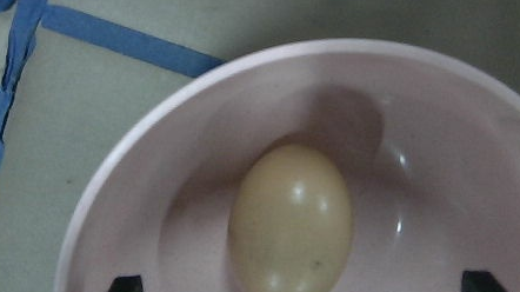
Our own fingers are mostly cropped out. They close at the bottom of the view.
Robot: what's my move to the egg at pixel [291, 227] in my own frame, on all axes? I'd say 0.1 cm to the left, 1.5 cm up and 1.1 cm forward.
